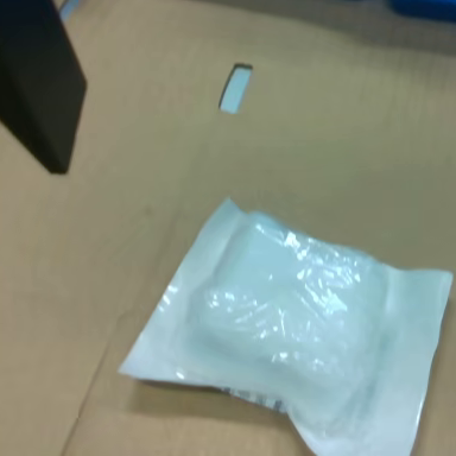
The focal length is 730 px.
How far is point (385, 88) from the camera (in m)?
0.30
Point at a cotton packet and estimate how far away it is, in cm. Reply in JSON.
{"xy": [293, 337], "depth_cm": 20.1}
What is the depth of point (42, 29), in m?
0.11
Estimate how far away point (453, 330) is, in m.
0.24
